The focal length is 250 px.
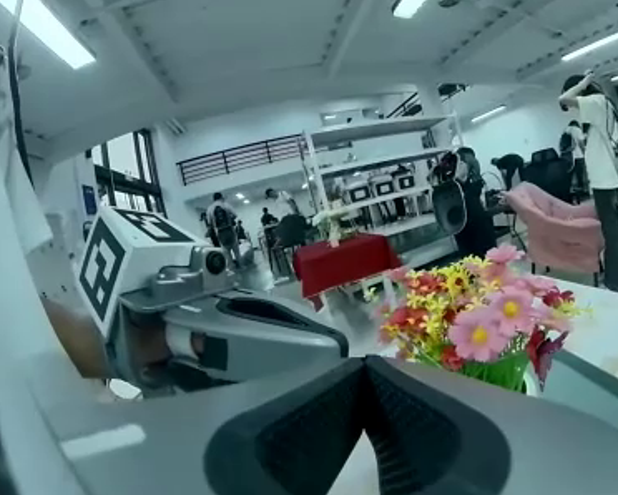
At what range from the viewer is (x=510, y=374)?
136mm

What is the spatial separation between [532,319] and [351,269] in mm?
1657

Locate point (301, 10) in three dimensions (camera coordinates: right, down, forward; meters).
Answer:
(-0.198, -2.270, 1.902)

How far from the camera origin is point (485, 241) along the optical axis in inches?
74.01

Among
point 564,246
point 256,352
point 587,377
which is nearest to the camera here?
point 256,352

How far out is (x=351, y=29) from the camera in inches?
76.32

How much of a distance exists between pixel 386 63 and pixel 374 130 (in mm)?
1365

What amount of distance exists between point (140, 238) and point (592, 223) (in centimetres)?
197.9

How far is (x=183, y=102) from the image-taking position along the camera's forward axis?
9.564ft

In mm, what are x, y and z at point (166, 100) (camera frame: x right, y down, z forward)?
(-1829, -1753, 2753)

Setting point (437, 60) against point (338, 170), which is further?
point (437, 60)

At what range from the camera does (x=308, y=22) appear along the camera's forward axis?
2.08 meters

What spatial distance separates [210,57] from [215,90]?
574 mm

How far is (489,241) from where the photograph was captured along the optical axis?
1.88 m

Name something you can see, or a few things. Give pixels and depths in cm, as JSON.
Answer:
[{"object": "flowers", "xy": [479, 308], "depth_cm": 12.4}]

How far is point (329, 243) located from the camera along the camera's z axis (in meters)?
1.98

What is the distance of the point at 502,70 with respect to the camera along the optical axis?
312.9cm

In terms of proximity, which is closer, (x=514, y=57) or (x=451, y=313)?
(x=451, y=313)
